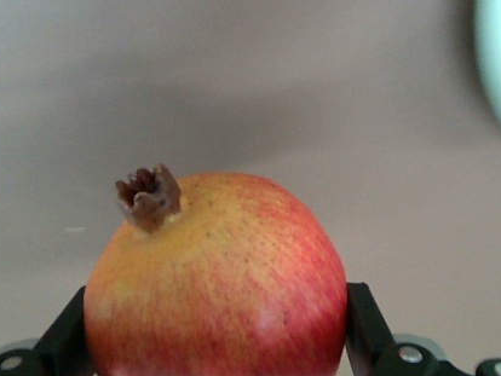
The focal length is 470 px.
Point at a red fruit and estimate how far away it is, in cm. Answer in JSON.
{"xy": [217, 298], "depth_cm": 11.0}
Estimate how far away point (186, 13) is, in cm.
24.6
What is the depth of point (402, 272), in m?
0.319
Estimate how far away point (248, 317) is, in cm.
10.9
